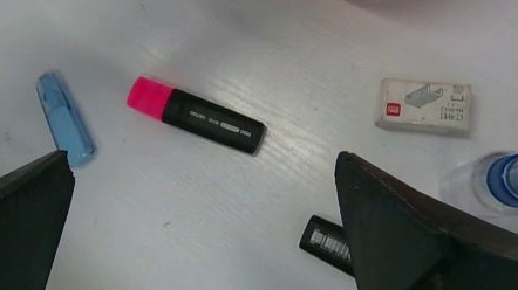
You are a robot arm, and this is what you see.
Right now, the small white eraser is 191mm from the gripper tips.
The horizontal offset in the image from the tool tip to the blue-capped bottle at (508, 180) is 124mm right.
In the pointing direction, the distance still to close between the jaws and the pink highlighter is 133mm.
